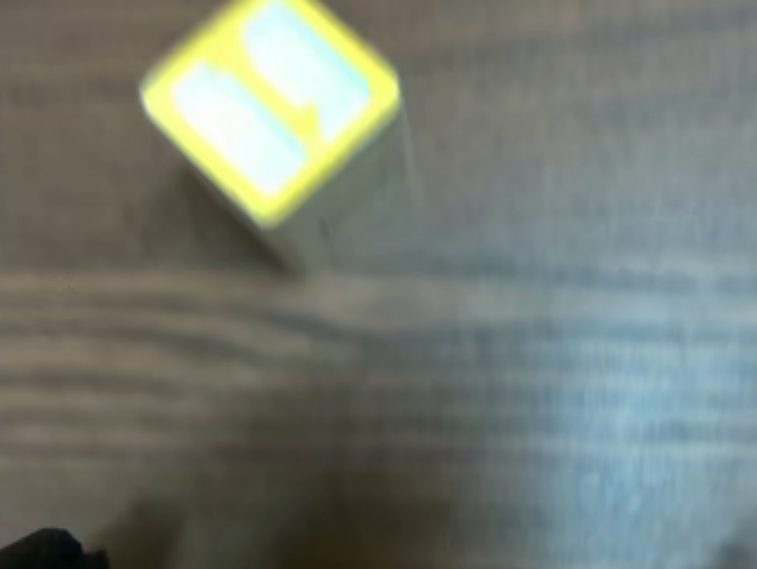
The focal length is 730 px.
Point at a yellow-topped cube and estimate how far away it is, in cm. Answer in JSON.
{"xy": [272, 93], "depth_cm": 10.9}
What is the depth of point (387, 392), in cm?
13.0
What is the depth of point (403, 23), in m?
0.15
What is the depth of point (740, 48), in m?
0.14
